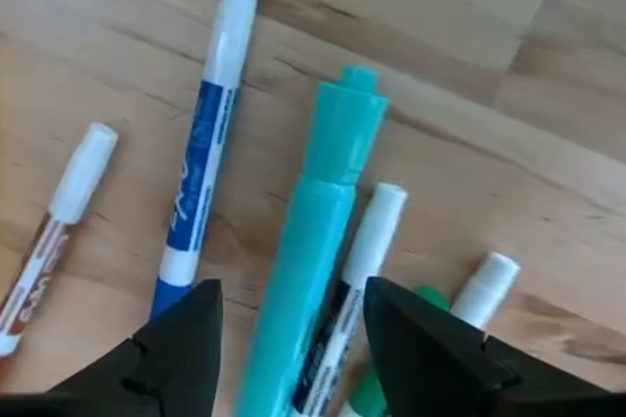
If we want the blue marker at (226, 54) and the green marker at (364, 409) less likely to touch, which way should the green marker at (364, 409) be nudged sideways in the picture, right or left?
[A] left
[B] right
B
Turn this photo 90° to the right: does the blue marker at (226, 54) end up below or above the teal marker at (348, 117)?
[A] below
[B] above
B
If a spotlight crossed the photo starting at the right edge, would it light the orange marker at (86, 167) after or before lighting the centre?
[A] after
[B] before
A
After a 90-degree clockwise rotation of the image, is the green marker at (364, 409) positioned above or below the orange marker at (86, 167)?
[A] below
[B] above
A
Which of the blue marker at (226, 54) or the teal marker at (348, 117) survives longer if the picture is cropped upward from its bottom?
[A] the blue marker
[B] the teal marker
A
